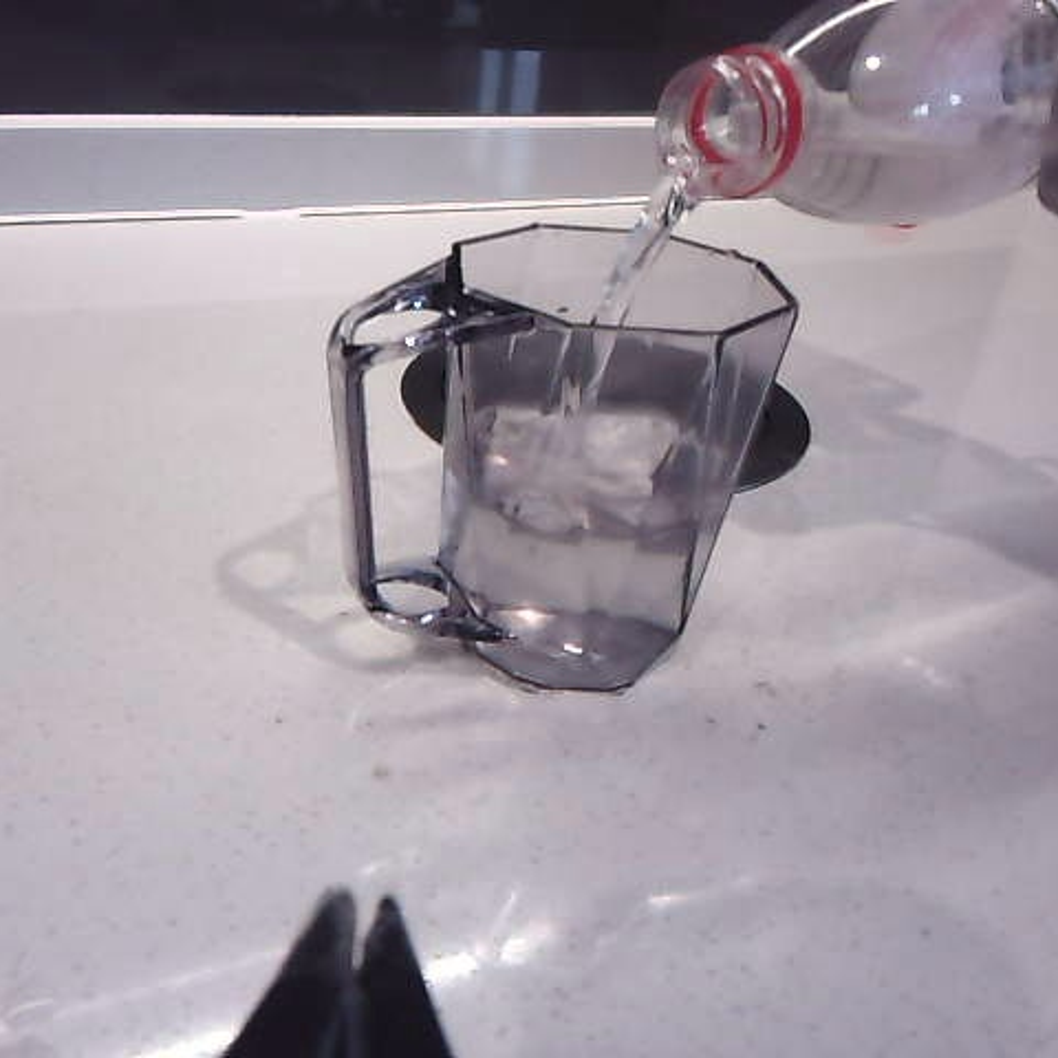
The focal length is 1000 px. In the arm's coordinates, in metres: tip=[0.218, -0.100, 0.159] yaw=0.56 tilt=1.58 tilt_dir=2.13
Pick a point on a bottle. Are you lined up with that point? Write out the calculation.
Bottle: at (884, 111)
Where the gripper would land if lowered straight down: below the picture
Gap right in the picture ≈ 0.111 m
Gap up in the picture ≈ 0.204 m
Picture right, in the arm's axes = (cos(yaw), sin(yaw)) = (cos(0.56), sin(0.56)) = (0.847, 0.531)
Picture up, in the arm's axes = (-sin(yaw), cos(yaw)) = (-0.531, 0.847)
Move = gap right × picture right + gap up × picture up = 0.111 × (0.847, 0.531) + 0.204 × (-0.531, 0.847) = (-0.014, 0.232) m
Target = tip + move = (0.218, -0.100) + (-0.014, 0.232) = (0.204, 0.132) m
Length of the move = √((-0.014)² + 0.232²) = 0.232 m
Lined up (within 0.02 m)? 0.232 ≥ 0.02, so no
